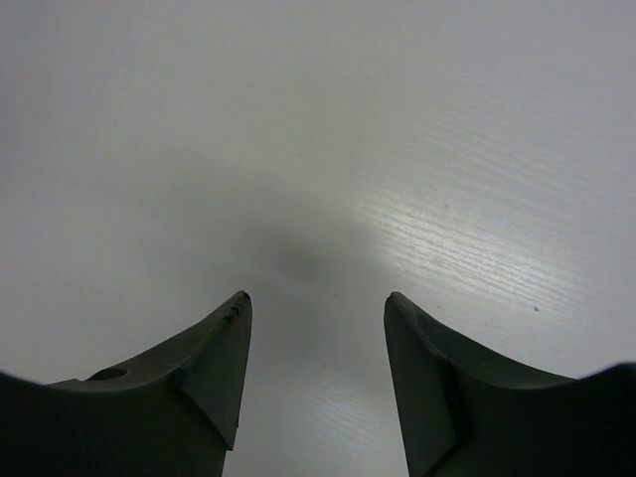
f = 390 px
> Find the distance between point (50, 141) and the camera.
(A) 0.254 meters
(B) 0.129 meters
A
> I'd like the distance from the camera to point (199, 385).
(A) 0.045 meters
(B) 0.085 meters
B
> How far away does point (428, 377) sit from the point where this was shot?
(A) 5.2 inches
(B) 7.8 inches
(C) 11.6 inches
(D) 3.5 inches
D
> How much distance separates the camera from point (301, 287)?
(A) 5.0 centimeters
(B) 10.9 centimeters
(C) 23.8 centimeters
C
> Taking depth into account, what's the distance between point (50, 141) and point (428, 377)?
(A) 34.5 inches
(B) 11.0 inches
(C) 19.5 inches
B
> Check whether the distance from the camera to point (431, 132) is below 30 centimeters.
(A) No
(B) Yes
B
